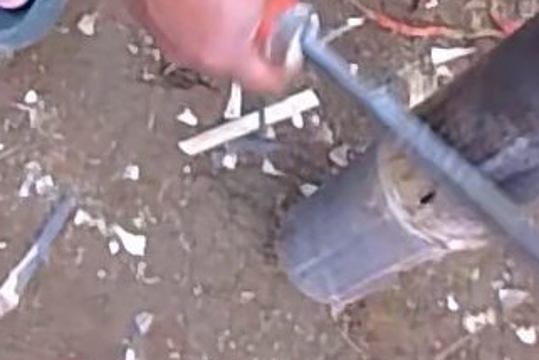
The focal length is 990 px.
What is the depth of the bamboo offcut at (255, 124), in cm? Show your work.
Edges: (182, 152), (318, 100)
Actual size ≈ 11.0 cm
Size in pixels = √((318 - 182)² + (152 - 100)²) = 146 px
Distance = focal length × actual size / size in pixels = 990 × 11.0 / 146 = 74.6 cm
